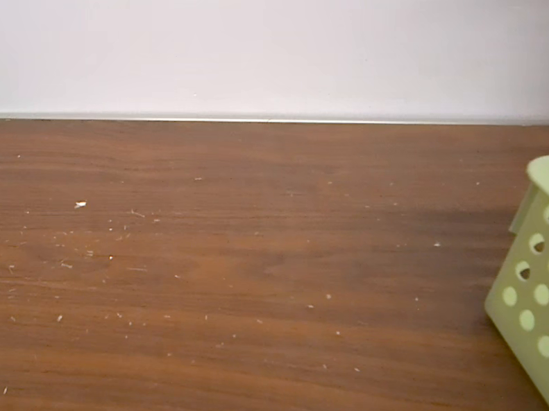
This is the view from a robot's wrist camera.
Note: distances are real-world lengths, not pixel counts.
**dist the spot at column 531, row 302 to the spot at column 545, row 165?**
2.3 inches

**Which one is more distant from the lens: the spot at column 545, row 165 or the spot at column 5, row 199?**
the spot at column 5, row 199

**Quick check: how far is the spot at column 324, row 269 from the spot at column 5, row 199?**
9.3 inches

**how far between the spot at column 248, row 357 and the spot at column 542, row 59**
16.7 inches

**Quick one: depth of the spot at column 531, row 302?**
10.1 inches

